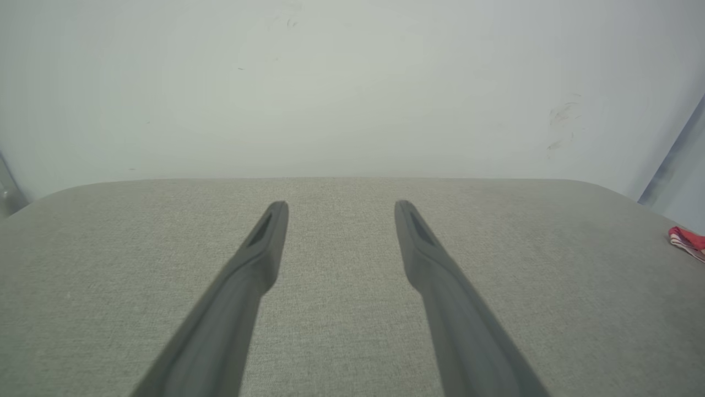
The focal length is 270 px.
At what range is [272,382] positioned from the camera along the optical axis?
7.27 inches

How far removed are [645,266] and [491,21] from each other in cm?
55.6

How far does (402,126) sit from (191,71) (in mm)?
483

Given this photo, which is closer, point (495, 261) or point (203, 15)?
point (495, 261)

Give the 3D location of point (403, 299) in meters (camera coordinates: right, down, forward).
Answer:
(0.048, 0.104, 0.253)

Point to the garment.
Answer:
(686,240)

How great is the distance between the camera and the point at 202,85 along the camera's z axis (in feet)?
1.850

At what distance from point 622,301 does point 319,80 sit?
60.4cm

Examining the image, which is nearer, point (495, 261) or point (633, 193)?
point (495, 261)

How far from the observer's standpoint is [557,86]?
2.283 ft

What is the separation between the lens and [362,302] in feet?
0.808

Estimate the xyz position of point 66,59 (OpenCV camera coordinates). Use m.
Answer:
(-0.570, -0.258, 0.499)

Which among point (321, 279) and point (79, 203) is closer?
point (321, 279)

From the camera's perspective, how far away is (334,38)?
56.5cm

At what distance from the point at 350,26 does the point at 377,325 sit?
563mm

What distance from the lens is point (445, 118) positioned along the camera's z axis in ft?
2.242

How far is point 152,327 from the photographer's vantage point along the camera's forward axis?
209 millimetres

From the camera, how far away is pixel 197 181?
452mm
